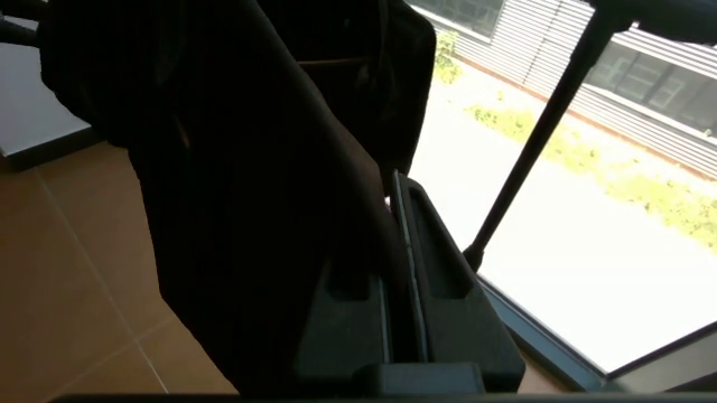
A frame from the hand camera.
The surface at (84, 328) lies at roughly 47.2 inches from the camera.
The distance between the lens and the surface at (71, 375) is 43.3 inches.
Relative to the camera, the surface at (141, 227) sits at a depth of 57.8 inches.
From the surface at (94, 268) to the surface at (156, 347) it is 17.1 inches.
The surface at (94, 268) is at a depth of 53.1 inches.
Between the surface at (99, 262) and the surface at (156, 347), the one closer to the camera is the surface at (156, 347).
